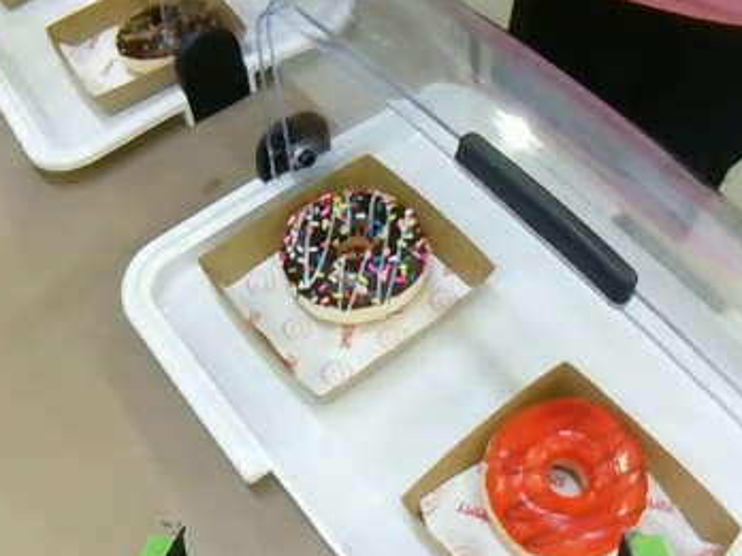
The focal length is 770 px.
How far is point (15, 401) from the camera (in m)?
0.47
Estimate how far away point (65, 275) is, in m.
0.52
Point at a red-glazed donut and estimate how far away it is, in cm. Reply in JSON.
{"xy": [559, 529], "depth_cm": 38.9}
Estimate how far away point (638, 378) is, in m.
0.47
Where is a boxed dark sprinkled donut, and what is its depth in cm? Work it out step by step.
Pixel: (327, 348)
Endpoints: (258, 335), (433, 206)
Size in pixels = sqrt((433 - 258)^2 + (335 - 206)^2) = 217 px
True size: about 14.0 cm
Distance from the camera = focal length * true size / size in pixels = 770 * 14.0 / 217 = 49.7 cm
